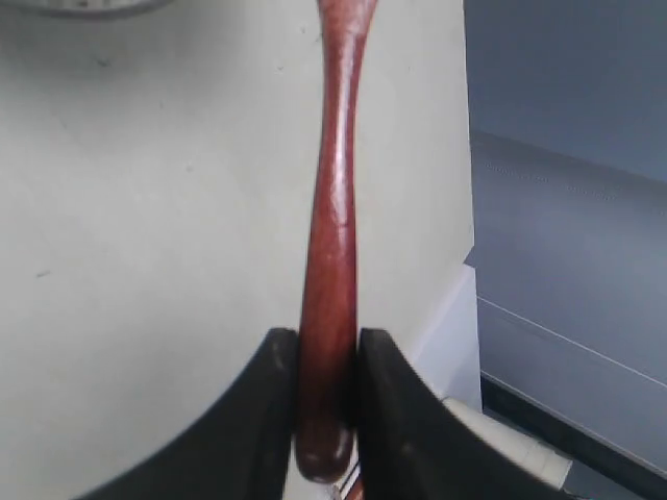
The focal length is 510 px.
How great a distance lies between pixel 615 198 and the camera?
906mm

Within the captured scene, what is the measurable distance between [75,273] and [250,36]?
145mm

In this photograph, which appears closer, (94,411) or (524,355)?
(94,411)

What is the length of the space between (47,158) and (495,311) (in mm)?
1518

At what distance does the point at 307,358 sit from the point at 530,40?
30.69 inches

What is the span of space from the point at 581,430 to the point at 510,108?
146.7 cm

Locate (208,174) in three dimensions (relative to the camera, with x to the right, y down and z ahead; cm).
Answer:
(-6.6, -2.9, 27.7)

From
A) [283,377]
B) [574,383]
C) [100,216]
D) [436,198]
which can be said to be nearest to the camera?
[283,377]

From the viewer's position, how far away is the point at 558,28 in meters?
0.72

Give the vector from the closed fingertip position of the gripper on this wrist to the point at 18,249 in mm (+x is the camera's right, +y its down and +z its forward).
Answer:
(-126, -23, 89)

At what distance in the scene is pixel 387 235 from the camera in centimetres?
48.0

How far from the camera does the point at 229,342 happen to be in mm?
341

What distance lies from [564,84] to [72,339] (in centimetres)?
76.9

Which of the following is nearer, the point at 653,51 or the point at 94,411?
the point at 94,411

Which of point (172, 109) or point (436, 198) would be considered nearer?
point (172, 109)

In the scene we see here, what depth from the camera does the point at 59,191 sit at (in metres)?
0.21

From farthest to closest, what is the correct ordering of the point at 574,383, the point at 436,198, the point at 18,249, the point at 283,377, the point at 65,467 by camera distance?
the point at 574,383 > the point at 436,198 > the point at 65,467 > the point at 18,249 > the point at 283,377

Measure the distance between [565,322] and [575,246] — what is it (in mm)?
377

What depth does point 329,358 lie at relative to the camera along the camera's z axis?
0.344 feet

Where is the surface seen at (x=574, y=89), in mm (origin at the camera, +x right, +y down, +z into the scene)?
(365, -210, 780)

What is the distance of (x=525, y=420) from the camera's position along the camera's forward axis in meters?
2.08

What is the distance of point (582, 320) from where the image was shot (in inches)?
52.04

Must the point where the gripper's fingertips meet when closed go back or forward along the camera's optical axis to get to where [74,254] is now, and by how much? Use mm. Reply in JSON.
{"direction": "forward", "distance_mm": 109}

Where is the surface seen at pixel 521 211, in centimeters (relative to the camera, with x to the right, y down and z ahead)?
(40.4, -3.5, 110.0)

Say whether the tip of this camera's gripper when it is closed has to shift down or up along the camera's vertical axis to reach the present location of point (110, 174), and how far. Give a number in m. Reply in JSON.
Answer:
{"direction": "up", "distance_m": 0.056}

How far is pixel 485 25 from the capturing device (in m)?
0.79

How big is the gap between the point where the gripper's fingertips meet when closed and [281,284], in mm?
250
